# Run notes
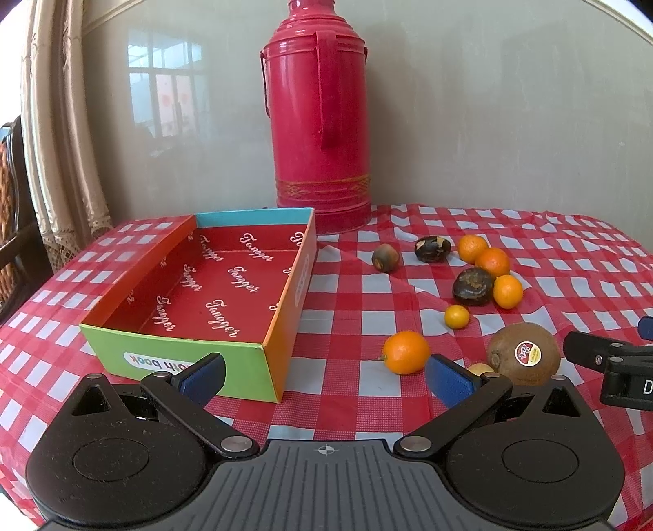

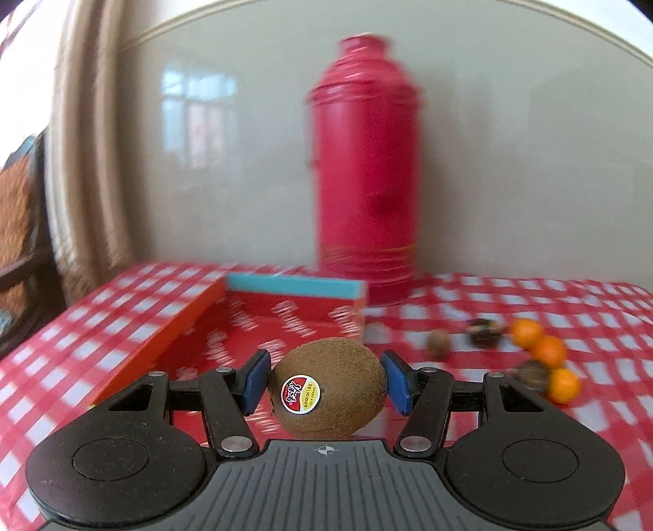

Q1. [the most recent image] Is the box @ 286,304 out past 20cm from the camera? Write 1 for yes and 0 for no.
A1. 1

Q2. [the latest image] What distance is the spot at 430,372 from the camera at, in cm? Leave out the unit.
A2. 10.0

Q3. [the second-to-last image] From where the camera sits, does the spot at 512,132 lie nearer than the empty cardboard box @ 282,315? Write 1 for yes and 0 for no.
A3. 0

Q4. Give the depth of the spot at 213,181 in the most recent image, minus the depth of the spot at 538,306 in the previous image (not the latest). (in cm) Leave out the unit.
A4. 28.1

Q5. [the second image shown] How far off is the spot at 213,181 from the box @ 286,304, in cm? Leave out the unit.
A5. 32.9

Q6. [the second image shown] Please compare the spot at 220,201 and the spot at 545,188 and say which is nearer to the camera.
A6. spot at 545,188

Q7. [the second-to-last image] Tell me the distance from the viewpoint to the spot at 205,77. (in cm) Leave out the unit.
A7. 45.0

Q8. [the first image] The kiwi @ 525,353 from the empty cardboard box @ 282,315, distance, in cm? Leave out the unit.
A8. 16.6

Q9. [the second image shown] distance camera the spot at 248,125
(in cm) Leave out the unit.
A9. 47.9

